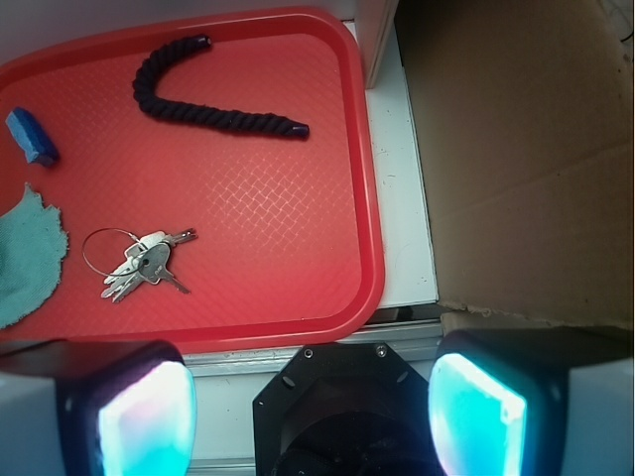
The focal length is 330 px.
> Please report the distance between the lens and the tray at [228, 198]. A rough figure will do.
0.31 m
> Estimate the distance from the camera to the surface at [387, 333]. A rough figure will do.
0.30 m
> depth from camera for the surface at [230, 275]
A rough figure will do.
0.30 m
> what depth is the surface at [247, 287] at
A rough figure will do.
0.30 m
> I need the actual distance from the surface at [387, 333] to the tray at [228, 198], not the on-screen one. A rough figure will do.
0.19 m
> Please estimate how far the surface at [155, 301] lies from the surface at [426, 185]. A rough figure will do.
0.27 m
